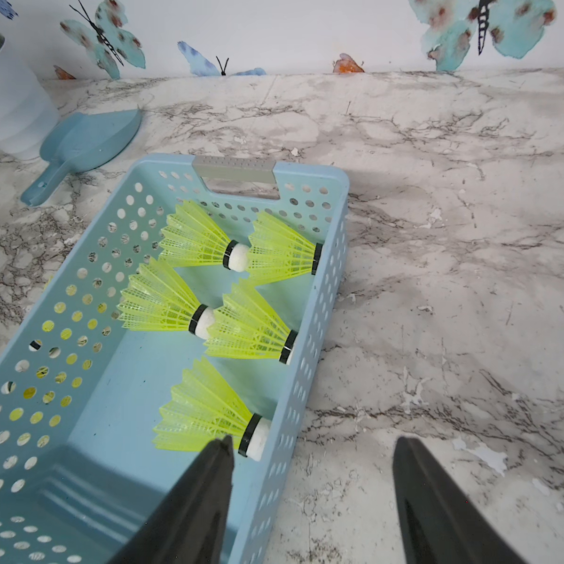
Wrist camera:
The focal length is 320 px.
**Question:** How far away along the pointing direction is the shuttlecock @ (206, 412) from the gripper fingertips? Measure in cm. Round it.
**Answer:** 9 cm along the approach axis.

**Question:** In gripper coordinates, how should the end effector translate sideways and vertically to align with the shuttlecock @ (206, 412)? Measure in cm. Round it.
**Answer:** Move 7 cm to the left and 8 cm down.

